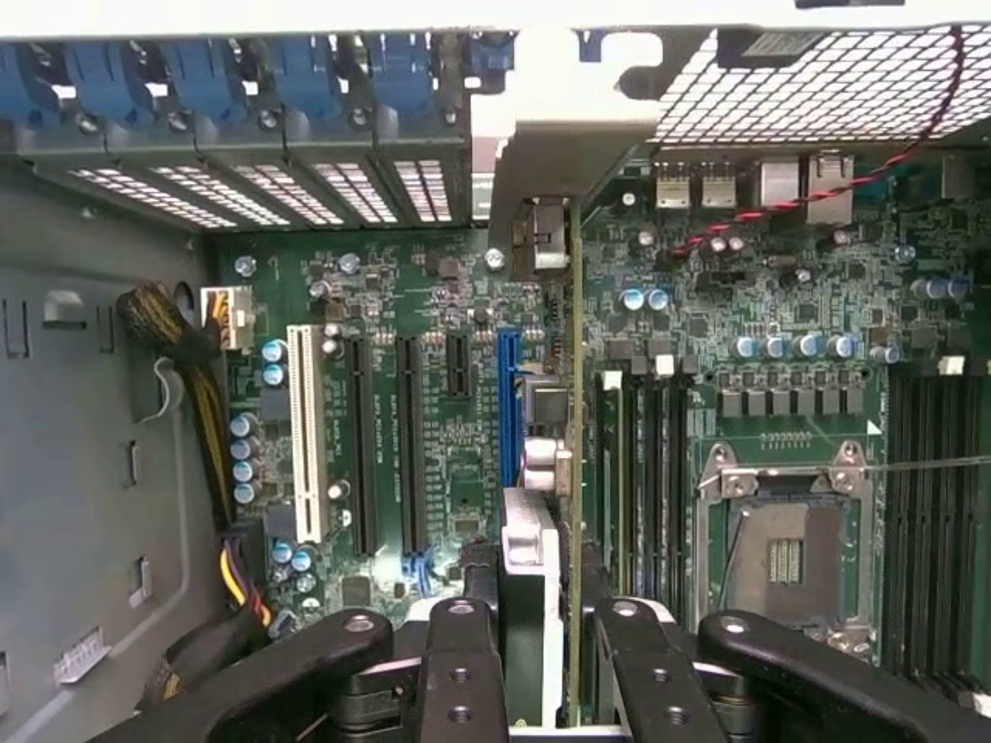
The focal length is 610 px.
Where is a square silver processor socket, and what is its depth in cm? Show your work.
Position in the image: (782, 548)
Endpoints: (696, 538), (870, 538)
Size in the image = 870 - 696 = 174 px
Physical size: about 7.6 cm
Distance = focal length * physical size / size in the image = 610 * 7.6 / 174 = 26.6 cm
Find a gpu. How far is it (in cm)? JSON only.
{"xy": [550, 466], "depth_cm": 14.3}
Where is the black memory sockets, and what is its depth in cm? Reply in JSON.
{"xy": [643, 449], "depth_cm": 25.3}
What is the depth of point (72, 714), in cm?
16.1
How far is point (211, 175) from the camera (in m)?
0.159
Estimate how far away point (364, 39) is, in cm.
12.3
